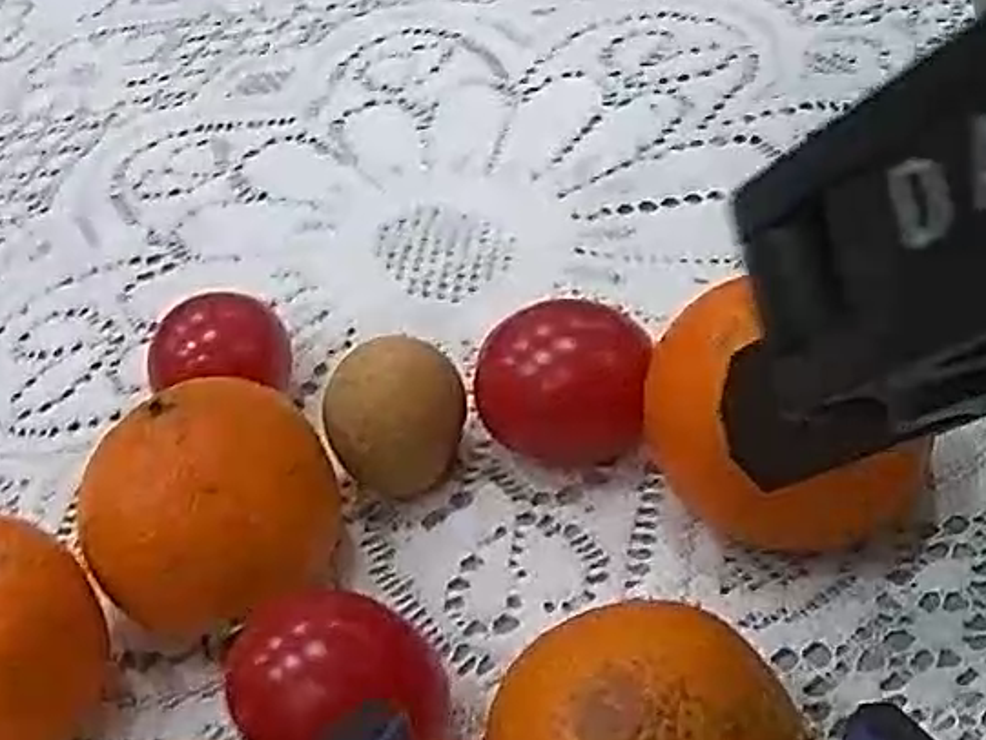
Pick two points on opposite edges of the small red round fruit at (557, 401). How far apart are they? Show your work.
Actual size ≈ 2.9 cm
Endpoints: (550, 463), (571, 299)
Apparent size = √((571 - 550)² + (463 - 299)²) = 165 px
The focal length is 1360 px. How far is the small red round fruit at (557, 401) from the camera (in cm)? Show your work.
Depth = focal length × actual size / apparent size = 1360 × 2.9 / 165 = 23.9 cm
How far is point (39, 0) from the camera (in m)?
0.448
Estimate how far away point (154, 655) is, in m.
0.220
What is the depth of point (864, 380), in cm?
10.2
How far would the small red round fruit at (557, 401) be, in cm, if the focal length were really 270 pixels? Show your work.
Depth = focal length × actual size / apparent size = 270 × 2.9 / 165 = 4.7 cm
